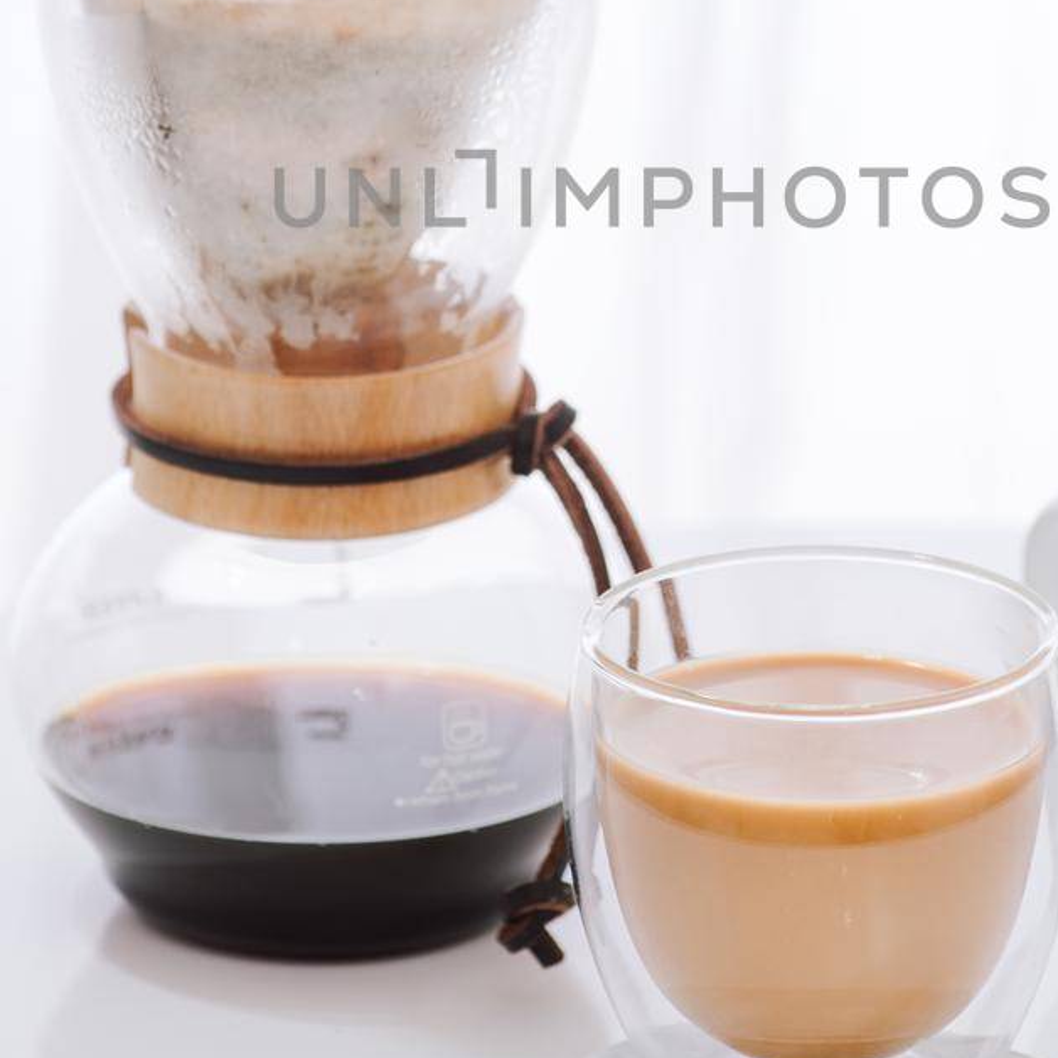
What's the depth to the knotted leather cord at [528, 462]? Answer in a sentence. I'd estimate 83.0 cm.
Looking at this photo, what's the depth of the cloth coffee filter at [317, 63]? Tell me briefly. Roughly 77.9 cm.
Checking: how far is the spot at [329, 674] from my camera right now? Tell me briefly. About 83.5 cm.
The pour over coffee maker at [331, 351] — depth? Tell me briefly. Approximately 81.6 cm.
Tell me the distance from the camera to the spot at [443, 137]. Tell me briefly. Around 80.2 cm.
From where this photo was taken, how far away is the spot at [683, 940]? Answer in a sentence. The spot at [683, 940] sits about 73.8 cm away.
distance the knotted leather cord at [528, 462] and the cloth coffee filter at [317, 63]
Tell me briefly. Roughly 9.5 cm in a straight line.
